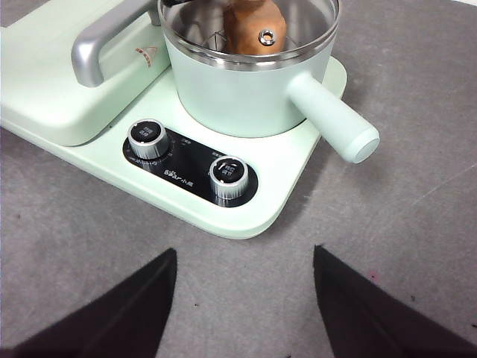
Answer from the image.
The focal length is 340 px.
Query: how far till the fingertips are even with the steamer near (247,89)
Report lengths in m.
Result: About 0.180 metres
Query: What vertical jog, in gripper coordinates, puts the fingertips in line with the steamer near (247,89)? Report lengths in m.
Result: 0.040 metres up
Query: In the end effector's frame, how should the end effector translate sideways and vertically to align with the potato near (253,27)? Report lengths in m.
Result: 0.007 metres right; 0.087 metres up
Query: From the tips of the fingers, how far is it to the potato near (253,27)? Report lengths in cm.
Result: About 23.1 centimetres
